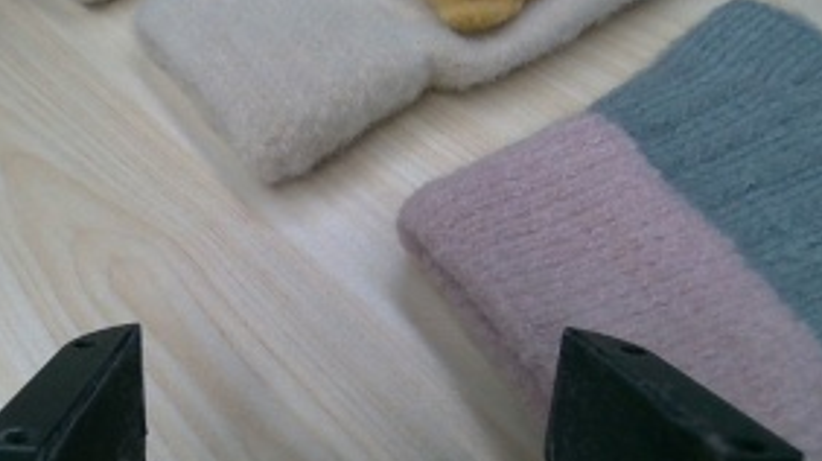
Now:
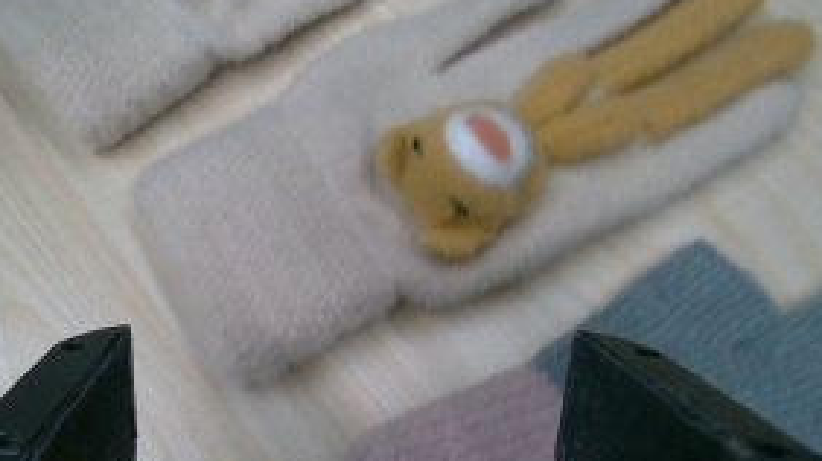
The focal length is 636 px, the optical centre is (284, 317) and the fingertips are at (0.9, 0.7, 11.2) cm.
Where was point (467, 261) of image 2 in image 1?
[499, 31]
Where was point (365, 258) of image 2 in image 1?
[391, 36]
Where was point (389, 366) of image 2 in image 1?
[425, 156]
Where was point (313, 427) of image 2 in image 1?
[352, 221]
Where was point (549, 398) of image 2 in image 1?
[607, 132]
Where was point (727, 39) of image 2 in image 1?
out of view
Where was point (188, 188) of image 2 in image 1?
[194, 2]
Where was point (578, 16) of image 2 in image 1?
out of view
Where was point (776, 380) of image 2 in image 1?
out of view
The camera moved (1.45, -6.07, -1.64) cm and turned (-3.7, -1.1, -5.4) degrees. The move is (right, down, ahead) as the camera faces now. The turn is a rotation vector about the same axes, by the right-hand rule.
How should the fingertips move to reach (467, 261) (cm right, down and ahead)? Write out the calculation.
Match in image 1: (499, 31)
Lens distortion: small
With the camera's turn undone = (499, 31) rotated by (3.7, 1.1, 5.4) degrees = (549, 1)
Shift in y = 1 - 261 = -260 px
Pixels from centre = 1 - 317 = -316 px
Depth = (focal length * move down - pixels from centre * move ahead) / shift = (636 * (-6.07) - (-316) * (-1.64)) / (-260) = (-3860.52 - 518.24) / (-260) = -4378.76 / (-260) = 16.8 cm
Right of the camera = (x - centre x) * depth / focal length = (467 - 284) * 16.8 / 636 = 4.8 cm
Down from the camera = (y - centre y) * depth / focal length = (261 - 317) * 16.8 / 636 = -1.5 cm
From the fingertips = (right, down, depth) - fingertips = (4.8, -1.5, 16.8) - (0.9, 0.7, 11.2) = (3.9, -2.2, 5.6) cm
Between the fingers? no
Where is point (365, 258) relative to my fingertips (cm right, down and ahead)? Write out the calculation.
Match in image 1: (391, 36)
Lens distortion: small
With the camera's turn undone = (391, 36) rotated by (3.7, 1.1, 5.4) degrees = (436, -3)
Shift in y = -3 - 258 = -261 px
Pixels from centre = -3 - 317 = -320 px
Depth = (focal length * move down - pixels from centre * move ahead) / shift = (636 * (-6.07) - (-320) * (-1.64)) / (-261) = (-3860.52 - 524.8) / (-261) = -4385.32 / (-261) = 16.8 cm
Right of the camera = (x - centre x) * depth / focal length = (365 - 284) * 16.8 / 636 = 2.1 cm
Down from the camera = (y - centre y) * depth / focal length = (258 - 317) * 16.8 / 636 = -1.6 cm
From the fingertips = (right, down, depth) - fingertips = (2.1, -1.6, 16.8) - (0.9, 0.7, 11.2) = (1.2, -2.3, 5.6) cm
Between the fingers? no
